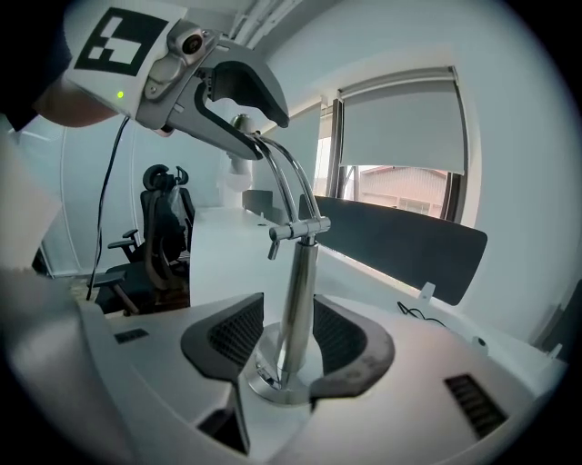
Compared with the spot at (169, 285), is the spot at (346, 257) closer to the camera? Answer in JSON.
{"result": true}
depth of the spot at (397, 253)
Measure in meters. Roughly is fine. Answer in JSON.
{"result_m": 0.39}
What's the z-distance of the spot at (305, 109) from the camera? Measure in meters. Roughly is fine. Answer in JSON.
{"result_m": 0.92}
